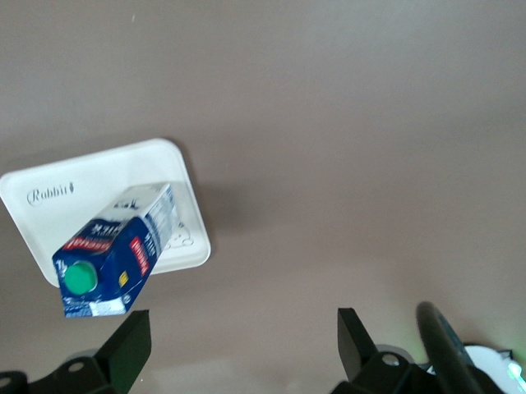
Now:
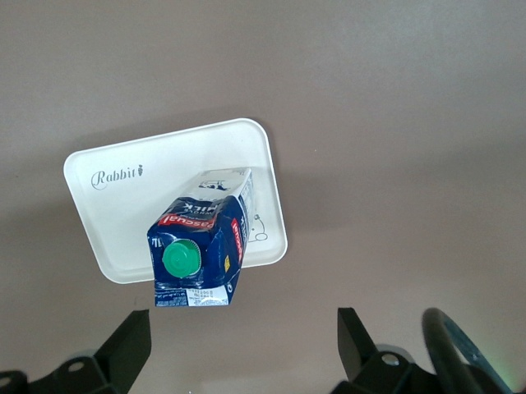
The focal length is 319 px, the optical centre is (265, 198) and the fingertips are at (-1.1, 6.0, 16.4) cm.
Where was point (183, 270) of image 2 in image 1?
[81, 288]
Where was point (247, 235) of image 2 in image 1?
[159, 247]
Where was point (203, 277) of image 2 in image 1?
[100, 291]
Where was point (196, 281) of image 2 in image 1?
[94, 296]
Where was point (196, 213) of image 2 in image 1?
[102, 234]
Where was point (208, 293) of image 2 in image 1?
[106, 305]
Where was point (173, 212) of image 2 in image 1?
[81, 235]
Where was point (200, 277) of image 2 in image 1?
[98, 292]
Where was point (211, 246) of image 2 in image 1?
[104, 267]
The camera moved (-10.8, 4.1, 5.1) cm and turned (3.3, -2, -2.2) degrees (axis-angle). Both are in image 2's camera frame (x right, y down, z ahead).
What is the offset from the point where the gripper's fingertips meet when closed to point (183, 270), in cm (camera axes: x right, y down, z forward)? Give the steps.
Match in image 1: (81, 288)
Lens distortion: small
Corrected for the turn = (81, 288) rotated by (-3.3, 2, 2.2) degrees = (89, 299)
Parallax in x = 89 - 183 = -94 px
Pixels from centre = 89 - 265 = -176 px
Depth = (focal length * move right - pixels from centre * move ahead) / parallax = (319 * (-10.8) - (-176) * 5.1) / (-94) = (-3445.2 - (-897.6)) / (-94) = -2547.6 / (-94) = 27.1 cm
Right of the camera = (x - centre x) * depth / focal length = (183 - 265) * 27.1 / 319 = -7.0 cm
Down from the camera = (y - centre y) * depth / focal length = (270 - 198) * 27.1 / 319 = 6.1 cm
From the fingertips = (right, down, depth) - fingertips = (-7.0, 6.1, 27.1) - (-1.1, 6.0, 16.4) = (-5.9, 0.1, 10.7) cm
Between the fingers? no
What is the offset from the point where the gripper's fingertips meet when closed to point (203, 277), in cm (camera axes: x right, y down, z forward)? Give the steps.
Match in image 1: (100, 291)
Lens distortion: small
Corrected for the turn = (100, 291) rotated by (-3.3, 2, 2.2) degrees = (107, 303)
Parallax in x = 107 - 203 = -96 px
Pixels from centre = 107 - 265 = -158 px
Depth = (focal length * move right - pixels from centre * move ahead) / parallax = (319 * (-10.8) - (-158) * 5.1) / (-96) = (-3445.2 - (-805.8)) / (-96) = -2639.4 / (-96) = 27.5 cm
Right of the camera = (x - centre x) * depth / focal length = (203 - 265) * 27.5 / 319 = -5.3 cm
Down from the camera = (y - centre y) * depth / focal length = (277 - 198) * 27.5 / 319 = 6.8 cm
From the fingertips = (right, down, depth) - fingertips = (-5.3, 6.8, 27.5) - (-1.1, 6.0, 16.4) = (-4.2, 0.8, 11.1) cm
Between the fingers? no
